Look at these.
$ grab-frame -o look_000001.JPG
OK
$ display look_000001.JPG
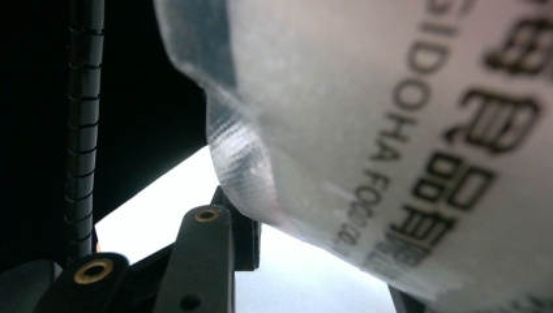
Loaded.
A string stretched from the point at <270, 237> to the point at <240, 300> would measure 2.4 inches.
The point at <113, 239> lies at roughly 14.1 inches from the camera.
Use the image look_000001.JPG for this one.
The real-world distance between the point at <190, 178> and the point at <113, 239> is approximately 4.8 inches.
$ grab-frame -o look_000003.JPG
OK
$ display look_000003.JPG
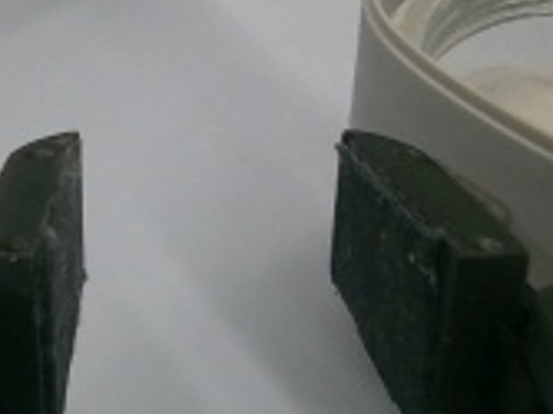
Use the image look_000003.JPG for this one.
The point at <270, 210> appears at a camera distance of 8.7 inches.
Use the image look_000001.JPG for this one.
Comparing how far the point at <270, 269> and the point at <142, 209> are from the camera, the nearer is the point at <270, 269>.
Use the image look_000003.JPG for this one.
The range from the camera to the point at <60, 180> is 3.6 inches.
